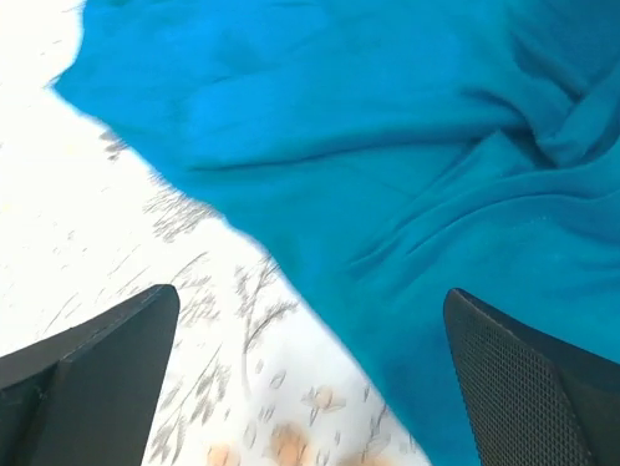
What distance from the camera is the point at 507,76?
19.3 centimetres

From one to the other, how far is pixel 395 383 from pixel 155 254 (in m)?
0.14

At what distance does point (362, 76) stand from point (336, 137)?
2.9cm

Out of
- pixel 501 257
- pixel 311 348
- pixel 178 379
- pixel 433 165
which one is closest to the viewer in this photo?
pixel 501 257

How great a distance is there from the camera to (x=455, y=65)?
20.1 centimetres

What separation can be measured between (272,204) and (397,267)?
66 millimetres

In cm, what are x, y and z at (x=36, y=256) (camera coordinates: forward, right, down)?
(28.9, -16.3, 1.4)

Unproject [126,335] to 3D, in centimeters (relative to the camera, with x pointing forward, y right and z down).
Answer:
(11.2, -4.2, 2.4)

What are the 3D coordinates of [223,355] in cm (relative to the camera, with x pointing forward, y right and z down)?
(24.2, -4.3, 6.1)

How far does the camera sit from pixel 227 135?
24.0 cm

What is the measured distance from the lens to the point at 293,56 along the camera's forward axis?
9.19 inches

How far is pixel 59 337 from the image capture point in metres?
0.10

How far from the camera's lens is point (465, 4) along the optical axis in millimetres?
205

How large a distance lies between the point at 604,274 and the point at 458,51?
10.4 centimetres

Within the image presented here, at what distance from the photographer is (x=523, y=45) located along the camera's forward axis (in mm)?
196

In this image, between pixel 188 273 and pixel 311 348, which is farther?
pixel 188 273

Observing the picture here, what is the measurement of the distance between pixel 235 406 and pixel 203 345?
3.4 cm

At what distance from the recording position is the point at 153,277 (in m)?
0.26

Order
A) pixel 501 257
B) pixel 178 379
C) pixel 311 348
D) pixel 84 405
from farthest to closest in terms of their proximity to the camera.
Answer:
pixel 178 379 > pixel 311 348 > pixel 501 257 > pixel 84 405

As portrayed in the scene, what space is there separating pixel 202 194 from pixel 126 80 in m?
0.08

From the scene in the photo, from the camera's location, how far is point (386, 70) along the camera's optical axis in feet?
0.70

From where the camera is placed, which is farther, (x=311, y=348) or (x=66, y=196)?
(x=66, y=196)
